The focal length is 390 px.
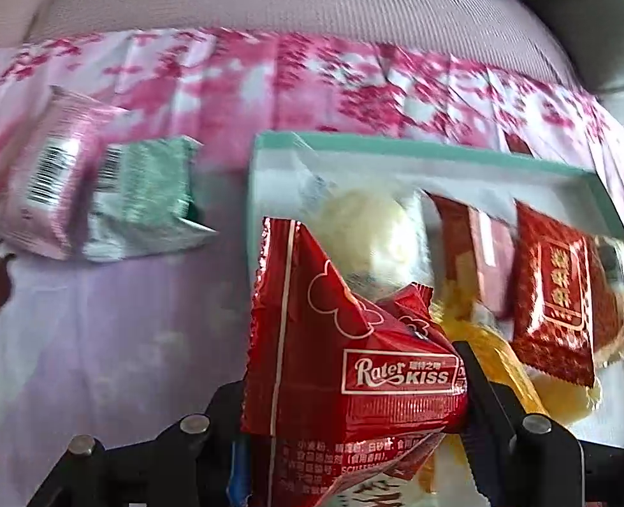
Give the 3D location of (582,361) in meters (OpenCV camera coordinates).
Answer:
(0.143, 0.059, 0.168)

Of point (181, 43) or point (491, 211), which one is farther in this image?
point (181, 43)

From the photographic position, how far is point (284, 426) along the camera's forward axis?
7.7 cm

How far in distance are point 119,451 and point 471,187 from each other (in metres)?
0.260

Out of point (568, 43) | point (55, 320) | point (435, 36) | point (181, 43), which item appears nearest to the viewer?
point (55, 320)

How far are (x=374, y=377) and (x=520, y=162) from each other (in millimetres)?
246

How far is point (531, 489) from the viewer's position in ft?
0.181

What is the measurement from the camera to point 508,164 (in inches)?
10.03

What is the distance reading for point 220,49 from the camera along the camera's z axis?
0.284 m

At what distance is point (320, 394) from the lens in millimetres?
77

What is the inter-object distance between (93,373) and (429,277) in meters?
0.172

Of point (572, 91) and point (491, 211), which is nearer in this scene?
point (491, 211)

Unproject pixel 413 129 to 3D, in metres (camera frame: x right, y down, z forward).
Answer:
(0.076, -0.095, 0.280)

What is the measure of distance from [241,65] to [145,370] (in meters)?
0.228

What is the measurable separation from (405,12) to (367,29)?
0.067 metres

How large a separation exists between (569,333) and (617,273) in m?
0.082

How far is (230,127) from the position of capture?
24.4 centimetres

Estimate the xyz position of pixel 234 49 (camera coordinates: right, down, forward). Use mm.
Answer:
(-68, -165, 286)

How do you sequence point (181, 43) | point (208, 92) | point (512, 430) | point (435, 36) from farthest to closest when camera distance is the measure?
point (435, 36)
point (181, 43)
point (208, 92)
point (512, 430)

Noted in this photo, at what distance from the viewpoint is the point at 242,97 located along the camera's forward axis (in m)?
0.259

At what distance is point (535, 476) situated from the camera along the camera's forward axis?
5.7cm

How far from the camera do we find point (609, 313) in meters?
0.198

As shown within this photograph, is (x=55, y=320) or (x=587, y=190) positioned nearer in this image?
(x=55, y=320)
